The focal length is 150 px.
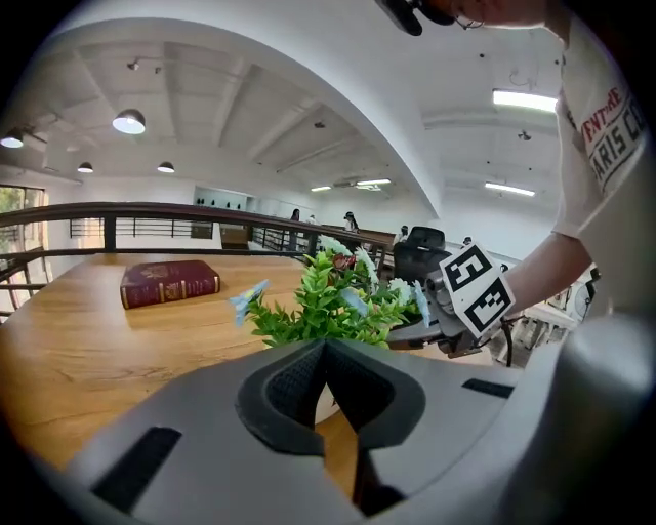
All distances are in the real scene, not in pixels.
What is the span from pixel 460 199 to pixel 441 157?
59.18 inches

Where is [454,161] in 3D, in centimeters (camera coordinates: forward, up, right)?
(263.6, 243.2, 307.6)

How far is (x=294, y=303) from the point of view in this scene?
15.28 inches

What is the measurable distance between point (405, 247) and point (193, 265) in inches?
54.61

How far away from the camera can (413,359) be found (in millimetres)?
67

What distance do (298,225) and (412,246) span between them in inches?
36.07

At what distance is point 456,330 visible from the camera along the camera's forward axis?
134 mm

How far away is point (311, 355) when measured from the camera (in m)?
0.08

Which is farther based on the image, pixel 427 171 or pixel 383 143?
pixel 427 171

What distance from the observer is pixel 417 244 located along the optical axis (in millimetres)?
1139

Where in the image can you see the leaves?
(322, 300)

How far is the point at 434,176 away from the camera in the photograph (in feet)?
9.28

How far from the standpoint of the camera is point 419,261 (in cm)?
117.6

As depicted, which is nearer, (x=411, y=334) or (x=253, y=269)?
(x=411, y=334)

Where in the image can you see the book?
[169, 283]

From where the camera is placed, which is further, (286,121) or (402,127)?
(286,121)

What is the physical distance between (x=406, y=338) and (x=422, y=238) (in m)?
1.21

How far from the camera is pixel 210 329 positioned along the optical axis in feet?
0.70

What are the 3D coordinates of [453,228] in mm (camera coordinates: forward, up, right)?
(3653, 1023, 3699)
